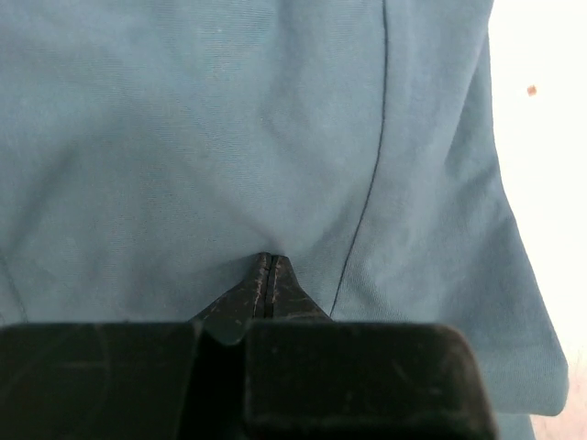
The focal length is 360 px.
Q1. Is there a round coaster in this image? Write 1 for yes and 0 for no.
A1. 0

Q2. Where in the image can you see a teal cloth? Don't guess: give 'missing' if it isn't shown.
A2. (229,137)

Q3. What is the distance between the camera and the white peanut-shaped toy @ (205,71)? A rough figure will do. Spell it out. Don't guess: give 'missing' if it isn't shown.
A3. missing

